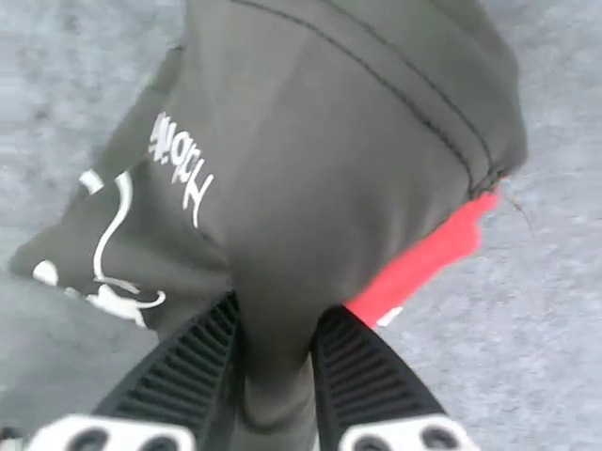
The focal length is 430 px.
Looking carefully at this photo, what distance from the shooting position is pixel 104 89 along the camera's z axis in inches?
8.34

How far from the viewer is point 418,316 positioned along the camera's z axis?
10.98 inches

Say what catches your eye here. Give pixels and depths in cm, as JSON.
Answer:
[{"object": "red shirt", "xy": [423, 268], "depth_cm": 23.2}]

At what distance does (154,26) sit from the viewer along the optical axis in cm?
20.8

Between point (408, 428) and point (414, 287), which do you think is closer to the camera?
point (408, 428)

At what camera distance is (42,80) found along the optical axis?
0.206m

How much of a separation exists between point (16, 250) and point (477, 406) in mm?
312

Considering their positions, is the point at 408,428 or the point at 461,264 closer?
the point at 408,428

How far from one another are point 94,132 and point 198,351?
16.2cm

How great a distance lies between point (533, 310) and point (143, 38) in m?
0.293

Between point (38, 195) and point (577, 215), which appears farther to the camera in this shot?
point (577, 215)

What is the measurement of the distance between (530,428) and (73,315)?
329mm

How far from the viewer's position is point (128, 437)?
7.1 cm

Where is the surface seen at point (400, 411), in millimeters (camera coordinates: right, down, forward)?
(20, 36, 82)

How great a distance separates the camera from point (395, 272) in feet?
0.739

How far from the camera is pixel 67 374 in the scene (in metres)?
0.247

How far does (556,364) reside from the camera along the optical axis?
0.308 meters

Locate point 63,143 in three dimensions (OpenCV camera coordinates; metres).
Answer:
(-0.118, -0.040, 0.215)
